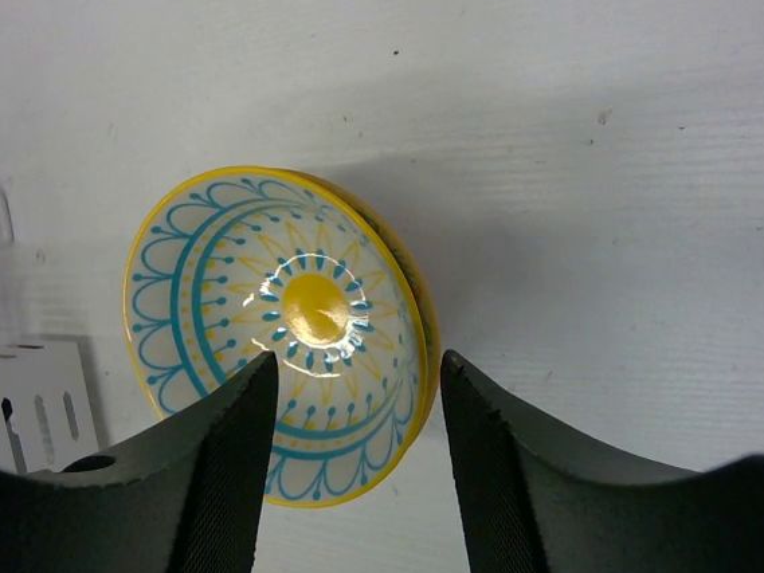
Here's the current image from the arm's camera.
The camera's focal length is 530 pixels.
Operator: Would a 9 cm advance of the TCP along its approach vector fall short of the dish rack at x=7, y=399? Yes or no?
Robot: no
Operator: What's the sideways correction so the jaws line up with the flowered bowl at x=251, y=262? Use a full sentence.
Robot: To line the gripper up with the flowered bowl at x=251, y=262, it needs to move 5 cm to the left.
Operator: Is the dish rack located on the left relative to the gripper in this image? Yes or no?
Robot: yes
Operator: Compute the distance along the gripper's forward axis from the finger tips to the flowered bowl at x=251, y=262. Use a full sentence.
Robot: The remaining forward travel before the fingers are even with the flowered bowl at x=251, y=262 is 7 cm.
